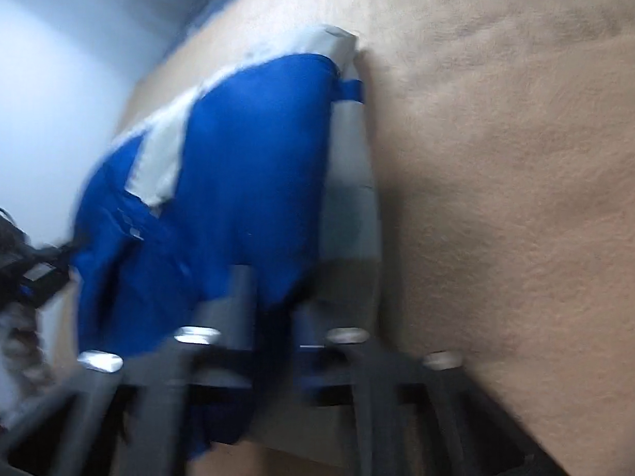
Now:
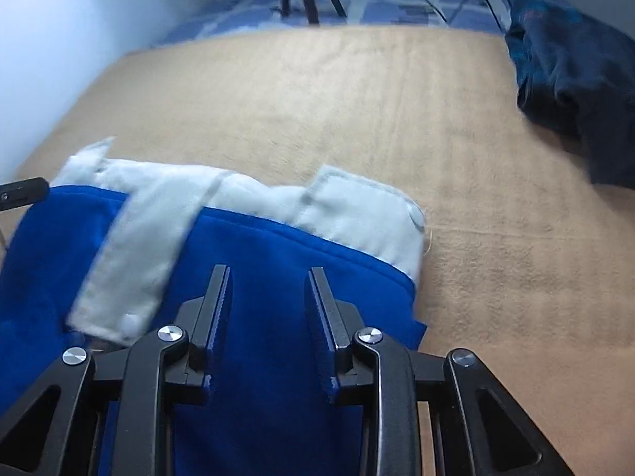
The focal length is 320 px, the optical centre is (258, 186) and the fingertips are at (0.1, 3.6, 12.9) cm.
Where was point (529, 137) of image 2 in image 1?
out of view
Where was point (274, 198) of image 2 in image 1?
[231, 69]
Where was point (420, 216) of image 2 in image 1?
[335, 29]
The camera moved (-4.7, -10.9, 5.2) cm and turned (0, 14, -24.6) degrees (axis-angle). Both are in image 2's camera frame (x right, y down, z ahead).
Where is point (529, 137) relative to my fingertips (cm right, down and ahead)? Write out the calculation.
Match in image 1: out of view, so can't triangulate
Estimated depth ≈ 20.5 cm
Right of the camera ≈ 24.1 cm
Down from the camera ≈ -4.3 cm
From the fingertips = (right, down, depth) - fingertips = (24.1, -4.3, 20.5) - (0.1, 3.6, 12.9) = (24.0, -7.9, 7.6) cm
Between the fingers? no
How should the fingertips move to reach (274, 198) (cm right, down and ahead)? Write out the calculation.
Match in image 1: (231, 69)
Lens distortion: small
Corrected for the turn = (231, 69) rotated by (0, -14, 24.6) degrees = (206, 48)
Shift in y = 48 - 198 = -150 px
Pixels from centre = 48 - 186 = -138 px
Depth = (focal length × move down - pixels from centre × move ahead) / shift = (320 × (-10.9) - (-138) × 5.2) / (-150) = (-3488 - (-717.6)) / (-150) = -2770.4 / (-150) = 18.5 cm
Right of the camera = (x - centre x) × depth / focal length = (274 - 258) × 18.5 / 320 = 0.9 cm
Down from the camera = (y - centre y) × depth / focal length = (198 - 186) × 18.5 / 320 = 0.7 cm
From the fingertips = (right, down, depth) - fingertips = (0.9, 0.7, 18.5) - (0.1, 3.6, 12.9) = (0.8, -2.9, 5.6) cm
Between the fingers? no
